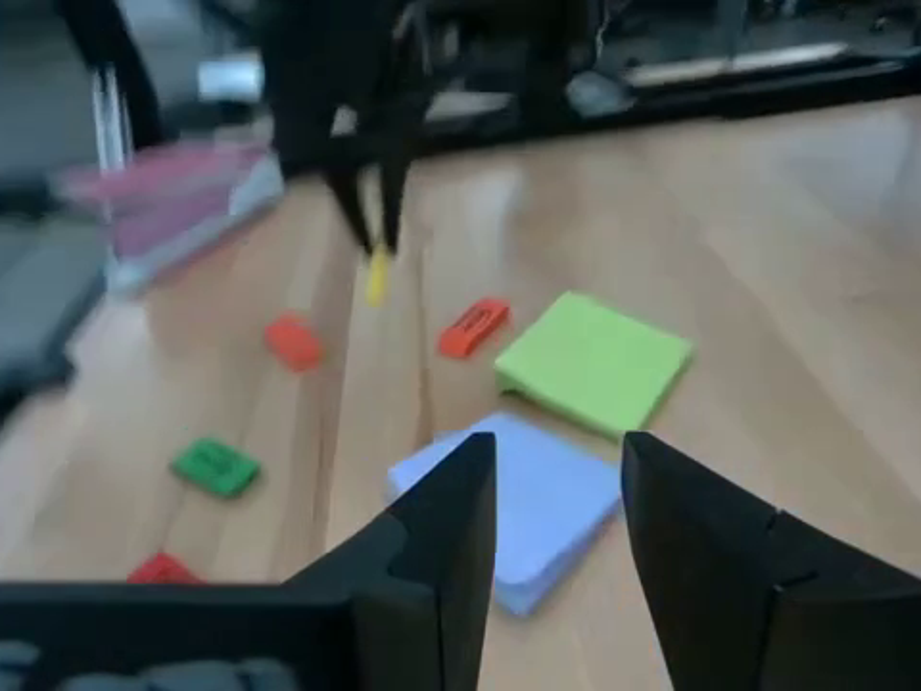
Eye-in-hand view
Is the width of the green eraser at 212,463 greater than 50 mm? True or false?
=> false
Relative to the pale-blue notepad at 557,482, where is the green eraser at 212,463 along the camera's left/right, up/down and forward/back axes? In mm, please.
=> 157 mm left; 2 mm up; 32 mm forward
